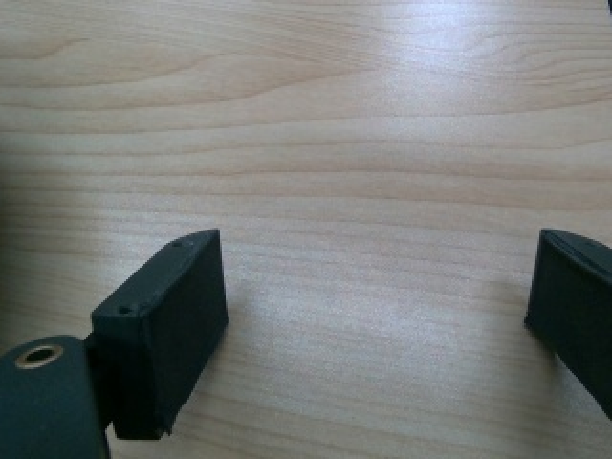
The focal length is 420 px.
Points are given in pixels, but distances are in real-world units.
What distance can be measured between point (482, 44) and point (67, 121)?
0.485 ft

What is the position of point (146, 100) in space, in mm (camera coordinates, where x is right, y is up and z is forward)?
(-54, 44, 147)

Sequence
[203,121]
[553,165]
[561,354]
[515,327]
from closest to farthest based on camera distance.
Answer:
[561,354]
[515,327]
[553,165]
[203,121]

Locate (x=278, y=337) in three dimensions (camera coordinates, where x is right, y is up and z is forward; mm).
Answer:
(-7, -27, 103)

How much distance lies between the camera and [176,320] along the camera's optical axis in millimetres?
72

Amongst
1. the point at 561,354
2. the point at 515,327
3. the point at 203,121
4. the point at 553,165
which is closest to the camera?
the point at 561,354

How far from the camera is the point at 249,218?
0.120m

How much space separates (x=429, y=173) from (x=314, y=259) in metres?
0.044

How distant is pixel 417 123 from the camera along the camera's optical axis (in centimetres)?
13.2

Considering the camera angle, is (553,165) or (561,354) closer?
(561,354)

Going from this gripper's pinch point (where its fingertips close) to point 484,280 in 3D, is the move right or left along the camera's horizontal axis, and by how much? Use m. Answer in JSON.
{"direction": "right", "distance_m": 0.028}

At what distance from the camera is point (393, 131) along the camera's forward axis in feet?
0.432

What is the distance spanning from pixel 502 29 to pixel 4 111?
17.9 cm

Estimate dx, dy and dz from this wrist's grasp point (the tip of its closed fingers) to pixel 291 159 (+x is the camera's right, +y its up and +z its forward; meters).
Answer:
(-0.023, 0.028, 0.018)

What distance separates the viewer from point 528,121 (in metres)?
0.129

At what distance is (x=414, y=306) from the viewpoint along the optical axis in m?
0.103

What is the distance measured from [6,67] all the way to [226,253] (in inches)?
4.61

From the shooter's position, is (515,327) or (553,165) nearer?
(515,327)

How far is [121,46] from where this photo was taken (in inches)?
6.37

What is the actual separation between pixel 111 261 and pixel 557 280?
0.109 m

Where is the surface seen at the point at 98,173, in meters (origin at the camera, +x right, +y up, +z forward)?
(-0.063, 0.017, 0.133)

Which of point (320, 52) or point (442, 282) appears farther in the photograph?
point (320, 52)

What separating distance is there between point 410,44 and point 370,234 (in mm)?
81

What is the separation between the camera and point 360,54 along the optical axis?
15.0 centimetres

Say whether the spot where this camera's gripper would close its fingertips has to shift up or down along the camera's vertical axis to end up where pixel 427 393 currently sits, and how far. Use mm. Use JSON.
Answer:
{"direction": "down", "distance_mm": 31}

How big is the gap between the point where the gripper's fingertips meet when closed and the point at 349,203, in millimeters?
18

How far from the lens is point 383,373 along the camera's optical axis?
97mm
